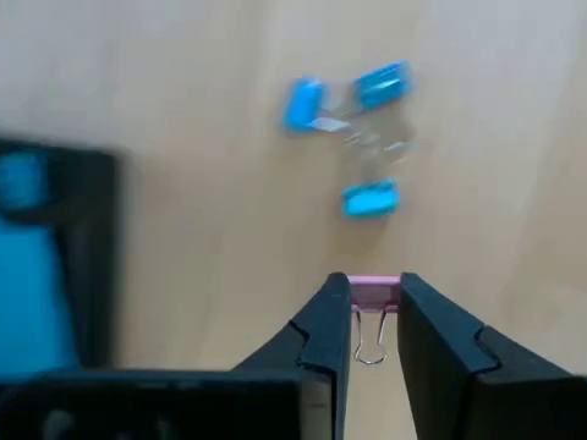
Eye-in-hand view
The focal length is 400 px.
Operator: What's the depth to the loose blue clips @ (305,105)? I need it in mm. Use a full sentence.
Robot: The camera sees the loose blue clips @ (305,105) at a depth of 118 mm.
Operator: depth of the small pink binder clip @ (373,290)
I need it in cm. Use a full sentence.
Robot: Along the camera's viewing axis, the small pink binder clip @ (373,290) is 9.5 cm out.
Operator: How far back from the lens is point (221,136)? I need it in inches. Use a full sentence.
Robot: Point (221,136) appears at a camera distance of 5.0 in.
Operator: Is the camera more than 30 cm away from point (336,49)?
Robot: no
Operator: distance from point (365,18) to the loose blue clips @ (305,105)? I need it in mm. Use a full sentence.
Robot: Point (365,18) and the loose blue clips @ (305,105) are 33 mm apart.
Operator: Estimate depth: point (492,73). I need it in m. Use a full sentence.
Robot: Point (492,73) lies at roughly 0.117 m from the camera.
